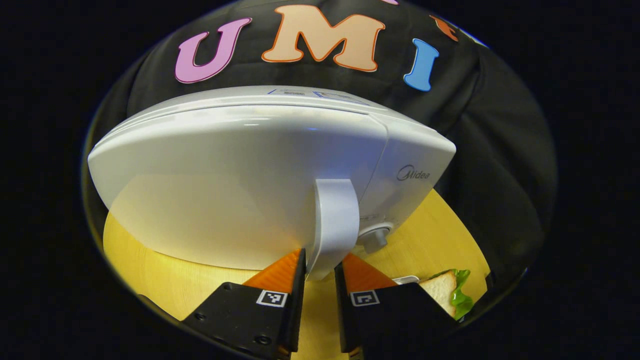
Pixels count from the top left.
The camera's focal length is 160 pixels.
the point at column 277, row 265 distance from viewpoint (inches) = 4.2
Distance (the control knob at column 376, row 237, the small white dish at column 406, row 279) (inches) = 6.1
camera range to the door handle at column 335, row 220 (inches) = 2.8
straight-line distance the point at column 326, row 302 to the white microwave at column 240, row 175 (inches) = 8.4
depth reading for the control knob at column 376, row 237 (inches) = 4.9
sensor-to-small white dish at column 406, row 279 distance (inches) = 7.0
